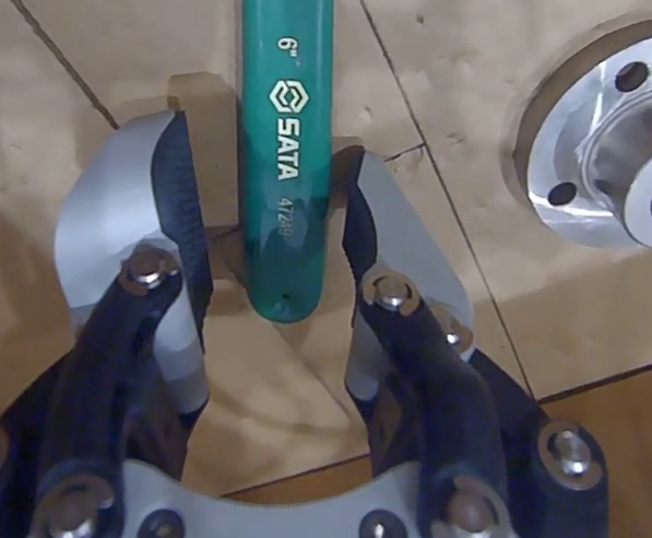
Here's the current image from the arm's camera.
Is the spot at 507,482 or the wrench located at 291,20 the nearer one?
The spot at 507,482
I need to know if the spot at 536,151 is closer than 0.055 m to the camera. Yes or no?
No
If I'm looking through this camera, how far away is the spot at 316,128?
0.118 m
